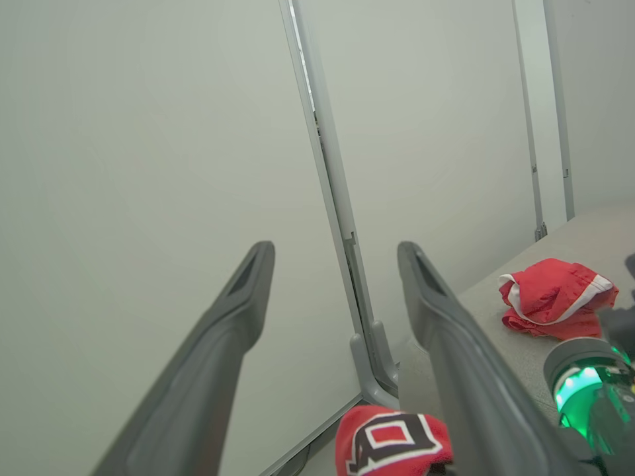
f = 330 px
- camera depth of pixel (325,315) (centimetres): 79.7
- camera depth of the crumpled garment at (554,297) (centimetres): 41.9
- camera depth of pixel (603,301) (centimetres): 39.5
